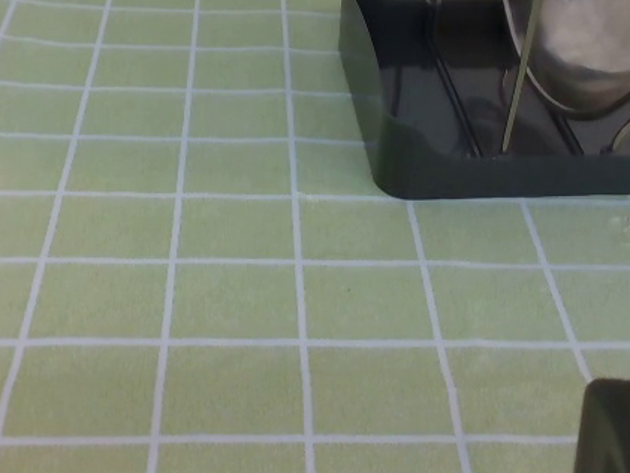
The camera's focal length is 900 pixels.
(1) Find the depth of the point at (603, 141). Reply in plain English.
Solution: Roughly 42.9 centimetres from the viewpoint.
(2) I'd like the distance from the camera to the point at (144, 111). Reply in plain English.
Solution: Approximately 42.0 centimetres.
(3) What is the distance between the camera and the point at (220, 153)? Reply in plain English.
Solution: Close to 40.0 centimetres.
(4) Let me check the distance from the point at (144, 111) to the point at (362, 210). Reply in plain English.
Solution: About 11.8 centimetres apart.
